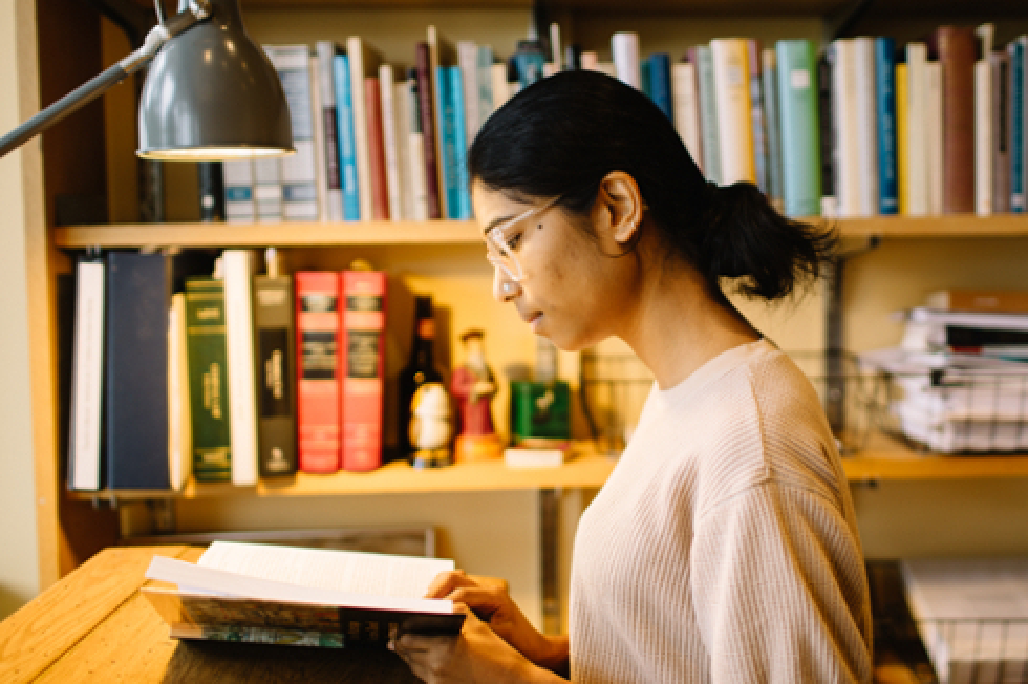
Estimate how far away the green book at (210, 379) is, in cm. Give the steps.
Edges: (204, 276), (212, 481)
Physical size ~ 34.2 cm
Apparent size = sqrt((212 - 204)**2 + (481 - 276)**2) = 205 px
Focal length ~ 750 px
Depth = focal length * physical size / apparent size = 750 * 34.2 / 205 = 125.1 cm
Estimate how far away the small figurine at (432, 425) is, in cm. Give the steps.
Edges: (429, 381), (429, 467)
Physical size ~ 15.4 cm
Apparent size = 467 - 381 = 86 px
Depth = focal length * physical size / apparent size = 750 * 15.4 / 86 = 134.3 cm
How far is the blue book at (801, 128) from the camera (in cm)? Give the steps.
Edges: (795, 39), (803, 216)
Physical size ~ 30.1 cm
Apparent size = sqrt((803 - 795)**2 + (216 - 39)**2) = 177 px
Depth = focal length * physical size / apparent size = 750 * 30.1 / 177 = 127.5 cm
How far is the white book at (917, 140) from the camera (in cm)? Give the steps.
Edges: (917, 42), (917, 215)
Physical size ~ 29.4 cm
Apparent size = 215 - 42 = 173 px
Depth = focal length * physical size / apparent size = 750 * 29.4 / 173 = 127.5 cm
